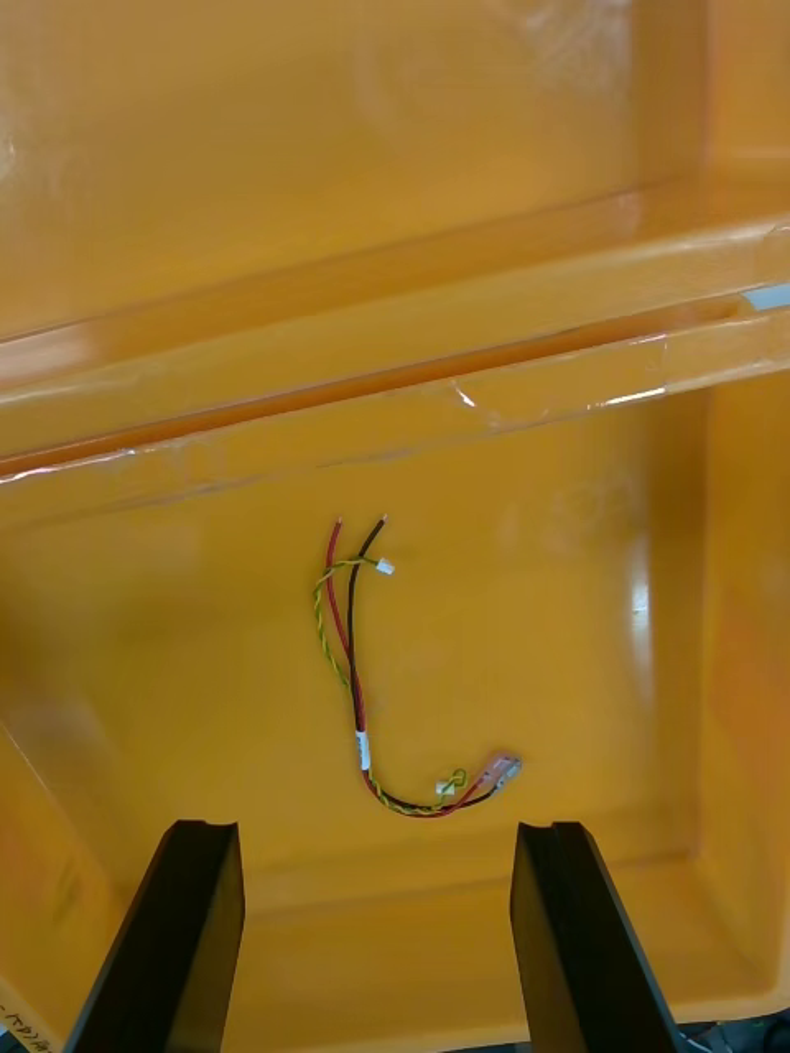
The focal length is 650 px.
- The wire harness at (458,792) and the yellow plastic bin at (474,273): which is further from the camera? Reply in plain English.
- Between the wire harness at (458,792) and the yellow plastic bin at (474,273), the one lying at greater depth is the wire harness.
